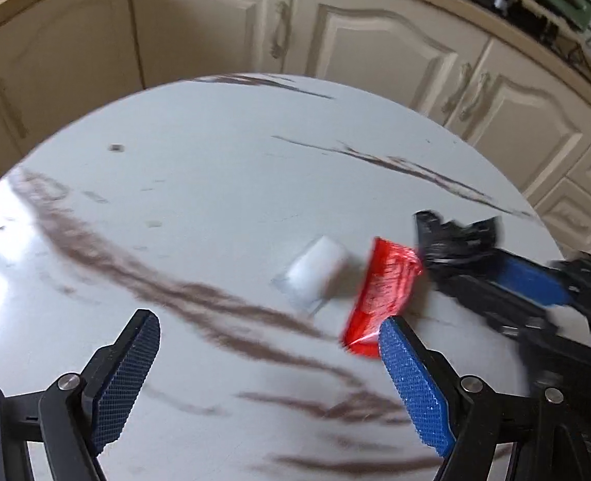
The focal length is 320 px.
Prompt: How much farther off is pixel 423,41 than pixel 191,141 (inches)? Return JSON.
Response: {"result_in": 11.9}

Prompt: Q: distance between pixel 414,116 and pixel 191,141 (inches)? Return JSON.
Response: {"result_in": 9.0}

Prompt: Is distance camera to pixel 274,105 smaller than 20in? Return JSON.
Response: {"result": true}

